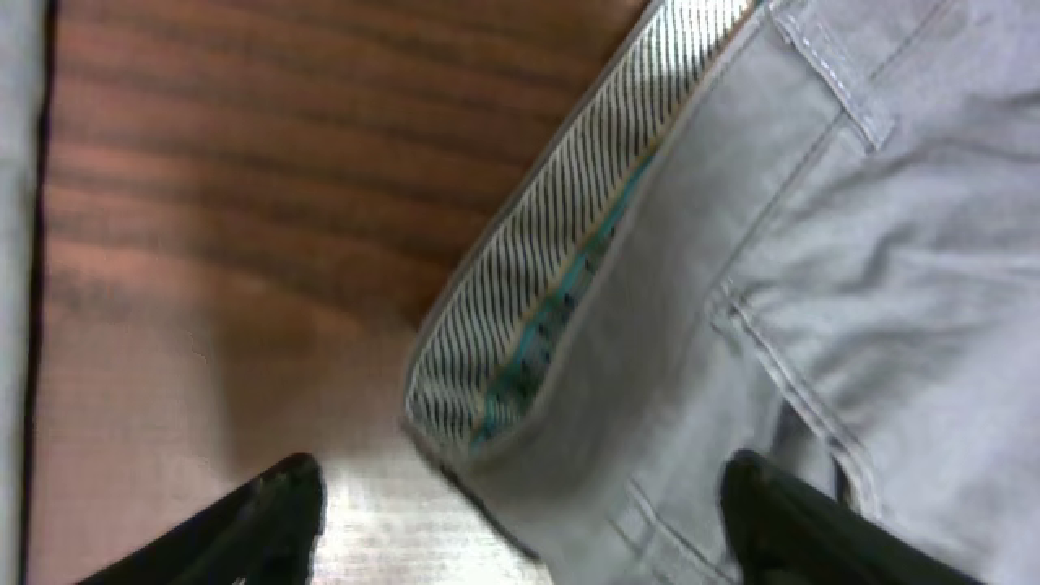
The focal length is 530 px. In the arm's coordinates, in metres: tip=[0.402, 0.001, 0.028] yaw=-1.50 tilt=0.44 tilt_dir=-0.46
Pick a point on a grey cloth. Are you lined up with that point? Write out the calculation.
Grey cloth: pixel (20, 179)
Spot straight below the gripper: (490, 424)
Error right in the image: about -0.092 m
Error up in the image: about 0.055 m
Image right, in the arm's axes = (cos(yaw), sin(yaw)) = (cos(-1.50), sin(-1.50)) = (0.071, -0.997)
Image up, in the arm's axes = (-sin(yaw), cos(yaw)) = (0.997, 0.071)
Move = error right * image right + error up * image up = -0.092 * (0.071, -0.997) + 0.055 * (0.997, 0.071) = (0.048, 0.096) m
Goal = tip + move = (0.402, 0.001) + (0.048, 0.096) = (0.450, 0.097) m
Distance to move = sqrt(0.048^2 + 0.096^2) = 0.107 m
Lined up (within 0.02 m)? 0.107 >= 0.02, so no
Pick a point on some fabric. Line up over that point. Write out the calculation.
Fabric: pixel (803, 324)
Spot straight below the gripper: (490, 424)
Error right in the image: about 0.088 m
Error up in the image: about 0.022 m
Image right, in the arm's axes = (cos(yaw), sin(yaw)) = (cos(-1.50), sin(-1.50)) = (0.071, -0.997)
Image up, in the arm's axes = (-sin(yaw), cos(yaw)) = (0.997, 0.071)
Move = error right * image right + error up * image up = 0.088 * (0.071, -0.997) + 0.022 * (0.997, 0.071) = (0.028, -0.086) m
Goal = tip + move = (0.402, 0.001) + (0.028, -0.086) = (0.430, -0.085) m
Distance to move = sqrt(0.028^2 + (-0.086)^2) = 0.090 m
Lined up before moving (within 0.02 m)? 0.090 >= 0.02, so no
